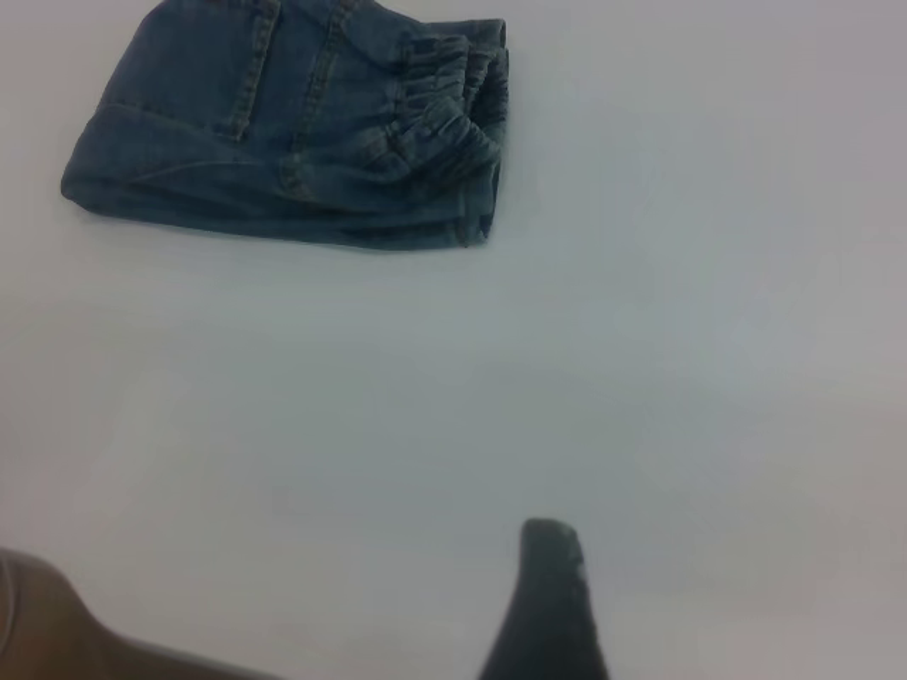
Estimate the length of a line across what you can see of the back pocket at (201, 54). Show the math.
True span ≈ 8.6 cm
Opposite edges: (135, 37), (261, 71)
Span in pixels = √((261 − 135)² + (71 − 37)²) = 131 px
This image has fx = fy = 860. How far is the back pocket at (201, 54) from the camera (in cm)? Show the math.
Distance = focal length × true span / span in pixels = 860 × 8.6 / 131 = 56.5 cm
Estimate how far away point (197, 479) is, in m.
0.442
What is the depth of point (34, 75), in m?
0.617
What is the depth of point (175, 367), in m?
0.477
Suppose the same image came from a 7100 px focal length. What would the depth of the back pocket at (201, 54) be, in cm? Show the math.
Distance = focal length × true span / span in pixels = 7100 × 8.6 / 131 = 466.1 cm
